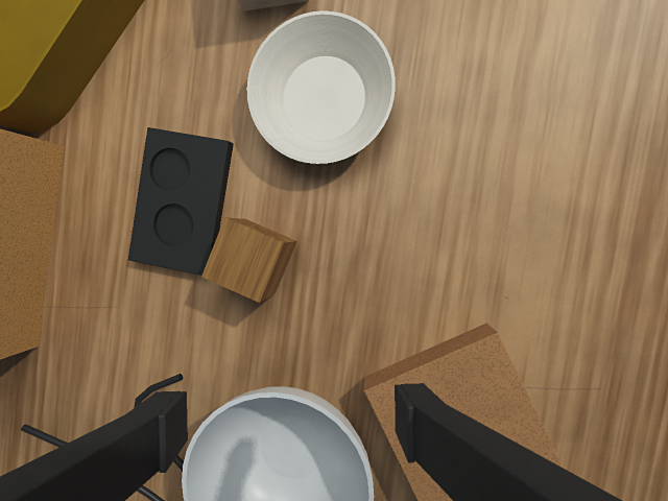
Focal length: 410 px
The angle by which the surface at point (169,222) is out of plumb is 90°.
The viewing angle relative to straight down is 7°.
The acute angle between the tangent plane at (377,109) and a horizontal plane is 49°.
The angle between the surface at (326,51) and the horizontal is 46°.
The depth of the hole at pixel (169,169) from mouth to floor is 0.4 centimetres.
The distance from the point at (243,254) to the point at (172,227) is 7.7 centimetres.
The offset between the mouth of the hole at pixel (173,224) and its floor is 0.5 centimetres.
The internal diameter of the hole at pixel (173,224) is 3.1 centimetres.
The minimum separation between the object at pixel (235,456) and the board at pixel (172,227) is 8.6 centimetres.
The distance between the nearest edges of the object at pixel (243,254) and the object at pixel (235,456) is 5.5 centimetres.
